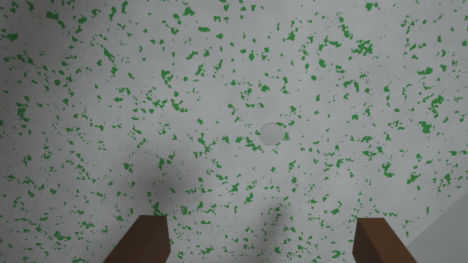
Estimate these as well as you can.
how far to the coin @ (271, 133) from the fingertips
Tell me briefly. From the fingertips, the distance to the coin @ (271, 133) comes to 14.3 cm.
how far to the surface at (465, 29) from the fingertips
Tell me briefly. From the fingertips, the distance to the surface at (465, 29) comes to 25.3 cm.
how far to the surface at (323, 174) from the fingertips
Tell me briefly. From the fingertips, the distance to the surface at (323, 174) comes to 16.1 cm.
